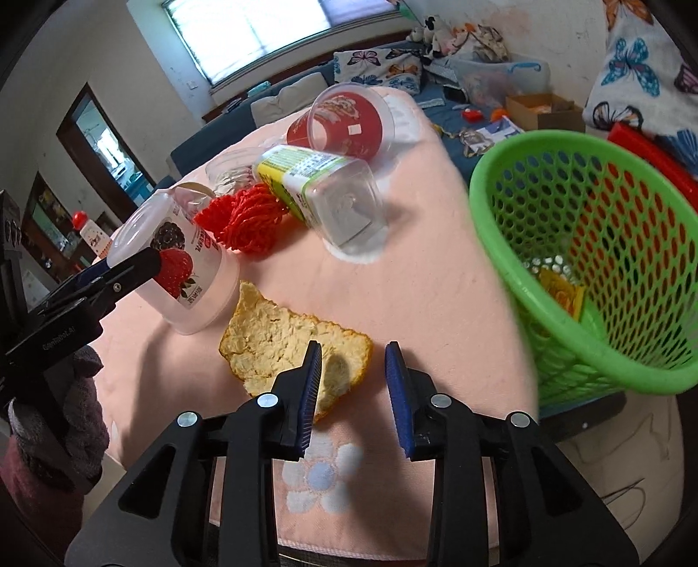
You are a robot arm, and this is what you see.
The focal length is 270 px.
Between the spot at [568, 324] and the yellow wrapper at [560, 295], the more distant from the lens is the yellow wrapper at [560, 295].
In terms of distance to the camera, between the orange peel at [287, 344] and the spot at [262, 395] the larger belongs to the orange peel at [287, 344].
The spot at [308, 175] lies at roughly 16.0 centimeters from the camera.
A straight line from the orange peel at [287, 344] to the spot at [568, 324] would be 14.8 centimeters long.
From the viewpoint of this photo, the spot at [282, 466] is 11.0 centimeters away.
